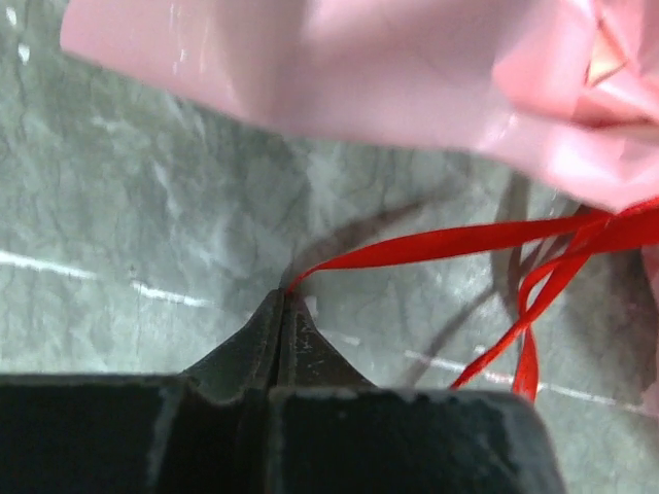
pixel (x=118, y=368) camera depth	16.2 centimetres
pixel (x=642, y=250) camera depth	14.0 centimetres
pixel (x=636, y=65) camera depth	10.3 centimetres
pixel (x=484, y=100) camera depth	7.8 centimetres
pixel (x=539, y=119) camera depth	7.9 centimetres
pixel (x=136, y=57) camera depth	8.8 centimetres
